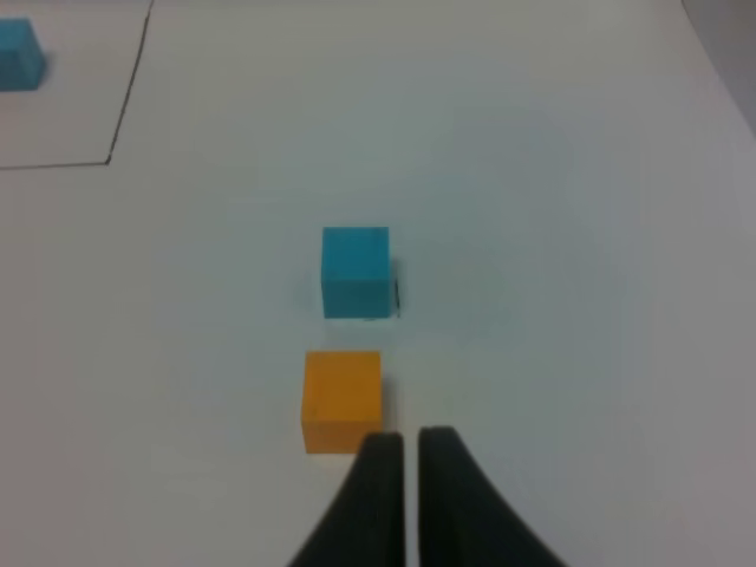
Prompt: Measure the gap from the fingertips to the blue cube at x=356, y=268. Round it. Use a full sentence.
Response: The blue cube at x=356, y=268 sits 30 cm from the gripper's fingertips.

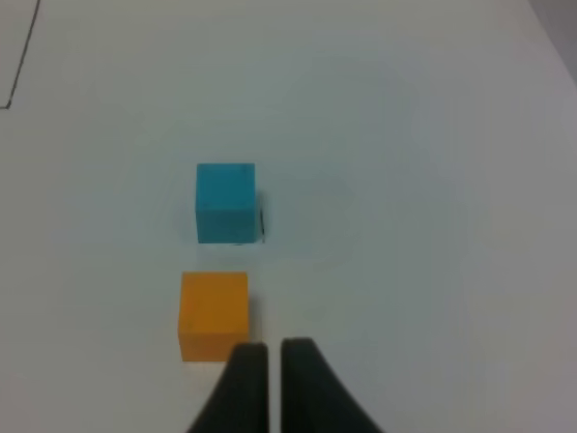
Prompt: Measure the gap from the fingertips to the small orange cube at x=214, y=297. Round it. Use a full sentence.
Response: The small orange cube at x=214, y=297 sits 25 cm from the gripper's fingertips.

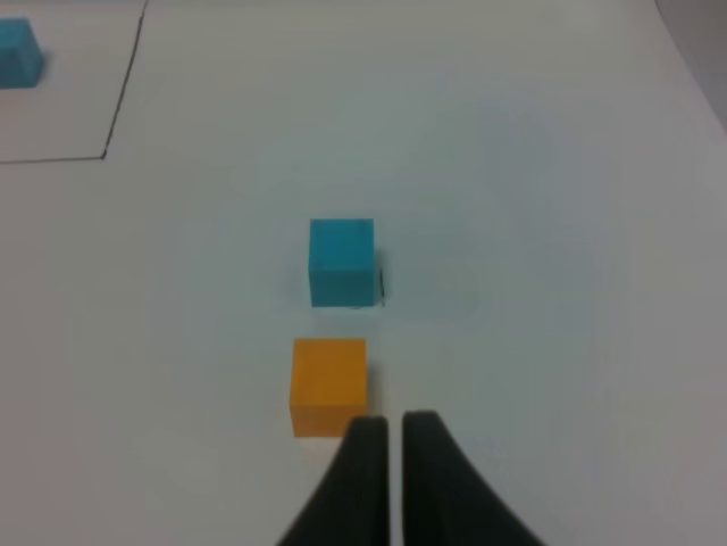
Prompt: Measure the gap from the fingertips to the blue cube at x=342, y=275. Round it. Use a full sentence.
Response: The blue cube at x=342, y=275 sits 30 cm from the gripper's fingertips.

